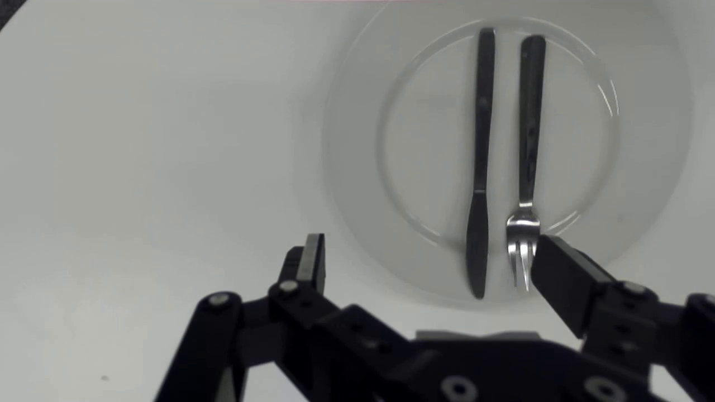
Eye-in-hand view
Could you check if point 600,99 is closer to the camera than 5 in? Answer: Nope
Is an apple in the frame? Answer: Nope
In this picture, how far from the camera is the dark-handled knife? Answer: In this image, the depth of the dark-handled knife is roughly 12 in.
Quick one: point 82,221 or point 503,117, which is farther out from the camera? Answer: Of the pair point 503,117 and point 82,221, the one farther out is point 82,221.
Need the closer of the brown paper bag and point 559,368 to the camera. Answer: I can't tell, because I don't see any brown paper bag.
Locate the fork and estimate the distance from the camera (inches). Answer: 527,133, 11 in
